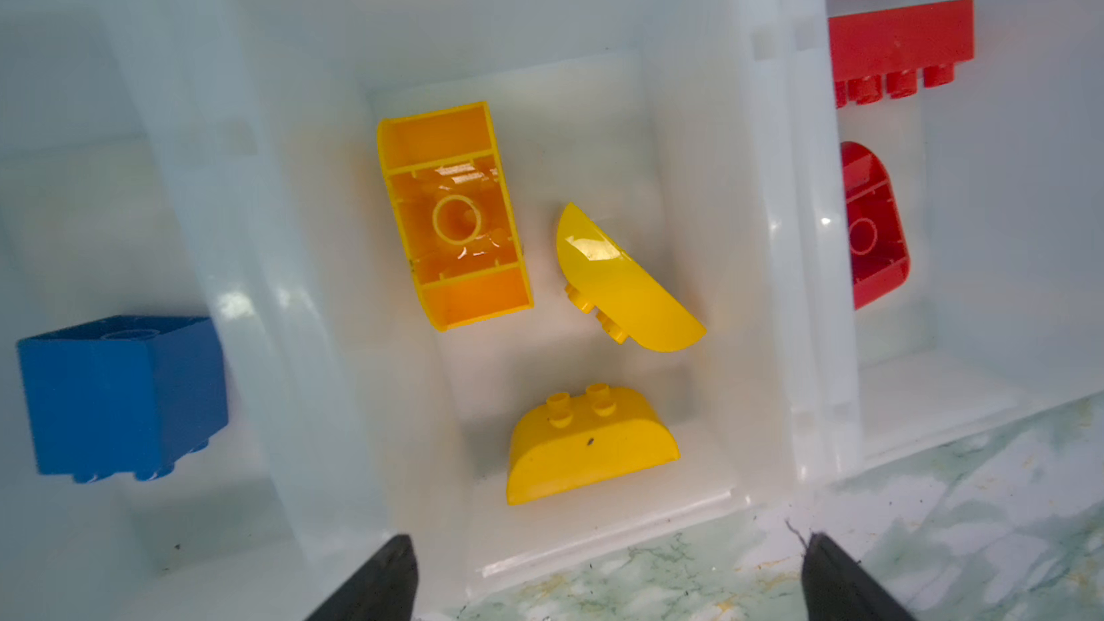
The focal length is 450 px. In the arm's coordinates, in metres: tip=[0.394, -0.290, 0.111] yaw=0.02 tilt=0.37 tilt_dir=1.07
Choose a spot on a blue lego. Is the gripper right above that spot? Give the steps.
Blue lego: pixel (123, 378)
Where the gripper would land: (566, 424)
Error right in the image ≈ -0.129 m
Error up in the image ≈ 0.024 m
Image right, in the arm's axes = (cos(yaw), sin(yaw)) = (cos(0.02), sin(0.02)) = (1.000, 0.020)
Image up, in the arm's axes = (-sin(yaw), cos(yaw)) = (-0.020, 1.000)
Move = error right · image right + error up · image up = -0.129 · (1.000, 0.020) + 0.024 · (-0.020, 1.000) = (-0.129, 0.021) m
Goal = tip + move = (0.394, -0.290) + (-0.129, 0.021) = (0.265, -0.269) m
Distance to move = √((-0.129)² + 0.021²) = 0.131 m
Lined up (within 0.02 m)? 0.131 ≥ 0.02, so no
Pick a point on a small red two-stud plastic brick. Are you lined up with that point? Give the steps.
Small red two-stud plastic brick: pixel (888, 45)
Where the gripper would land: (566, 424)
Error right in the image ≈ 0.108 m
Error up in the image ≈ 0.122 m
Image right, in the arm's axes = (cos(yaw), sin(yaw)) = (cos(0.02), sin(0.02)) = (1.000, 0.020)
Image up, in the arm's axes = (-sin(yaw), cos(yaw)) = (-0.020, 1.000)
Move = error right · image right + error up · image up = 0.108 · (1.000, 0.020) + 0.122 · (-0.020, 1.000) = (0.106, 0.124) m
Goal = tip + move = (0.394, -0.290) + (0.106, 0.124) = (0.500, -0.166) m
Distance to move = √(0.106² + 0.124²) = 0.163 m
Lined up (within 0.02 m)? 0.163 ≥ 0.02, so no
